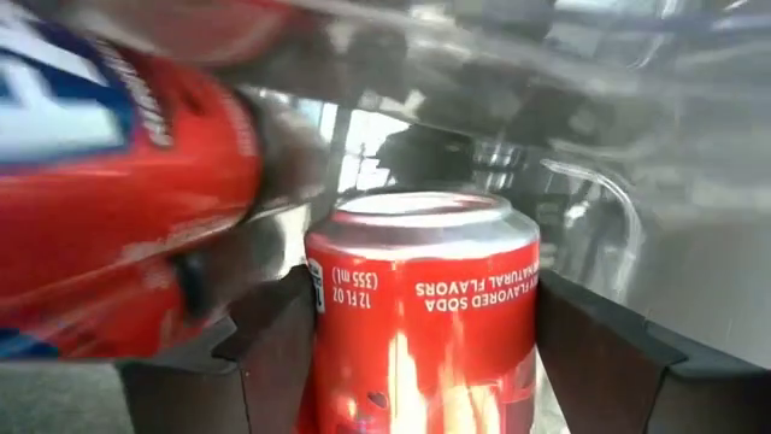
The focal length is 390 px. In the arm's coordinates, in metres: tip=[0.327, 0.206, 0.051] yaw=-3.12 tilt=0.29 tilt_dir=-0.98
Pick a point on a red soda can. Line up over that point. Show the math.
Red soda can: at (421, 300)
Spot straight below the gripper: (425, 289)
Gap right in the picture ~ 0.002 m
Gap up in the picture ~ 0.007 m (measured parallel to the ground, though from here the point appears below the landing spot)
Picture right, in the arm's axes = (cos(yaw), sin(yaw)) = (cos(-3.12), sin(-3.12)) = (-1.000, -0.022)
Picture up, in the arm's axes = (-sin(yaw), cos(yaw)) = (0.022, -1.000)
Move = gap right * picture right + gap up * picture up = 0.002 * (-1.000, -0.022) + 0.007 * (0.022, -1.000) = (-0.002, -0.007) m
Target = tip + move = (0.327, 0.206) + (-0.002, -0.007) = (0.325, 0.199) m
Distance to move = sqrt((-0.002)**2 + (-0.007)**2) = 0.007 m
Already lined up (within 0.02 m)? 0.007 < 0.02, so yes
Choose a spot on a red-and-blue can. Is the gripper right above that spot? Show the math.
Red-and-blue can: at (109, 181)
Spot straight below the gripper: (425, 289)
Gap right in the picture ~ -0.063 m
Gap up in the picture ~ 0.029 m
Picture right, in the arm's axes = (cos(yaw), sin(yaw)) = (cos(-3.12), sin(-3.12)) = (-1.000, -0.022)
Picture up, in the arm's axes = (-sin(yaw), cos(yaw)) = (0.022, -1.000)
Move = gap right * picture right + gap up * picture up = -0.063 * (-1.000, -0.022) + 0.029 * (0.022, -1.000) = (0.064, -0.028) m
Target = tip + move = (0.327, 0.206) + (0.064, -0.028) = (0.391, 0.178) m
Distance to move = sqrt(0.064**2 + (-0.028)**2) = 0.070 m
Lined up (within 0.02 m)? 0.070 >= 0.02, so no
